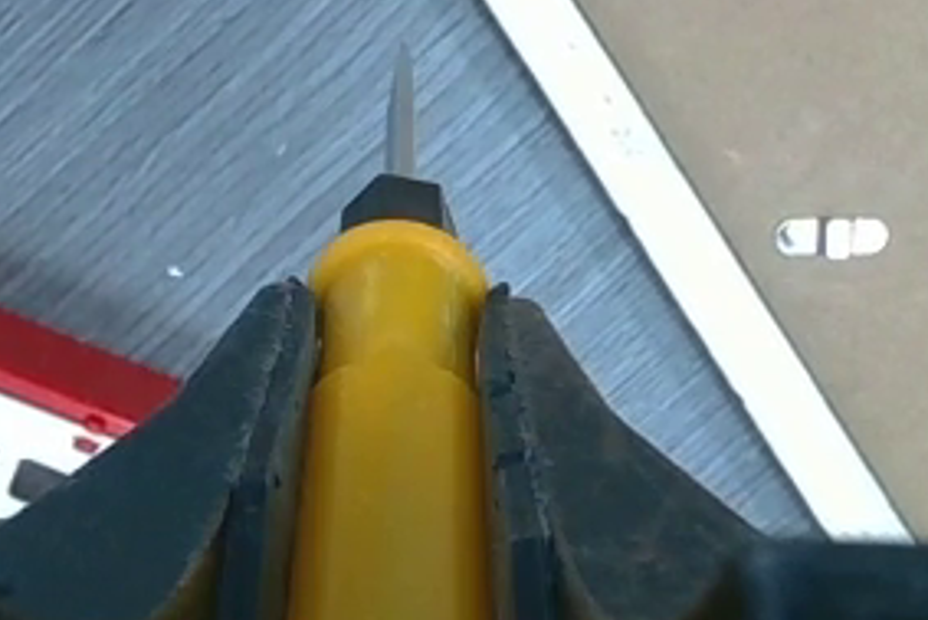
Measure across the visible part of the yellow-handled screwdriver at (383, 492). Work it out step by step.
Physical size ≈ 1.1 cm
Edges: (300, 492), (483, 492)
Size in the image = 483 − 300 = 183 px
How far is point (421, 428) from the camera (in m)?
0.103
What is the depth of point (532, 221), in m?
0.315
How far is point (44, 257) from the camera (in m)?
0.316
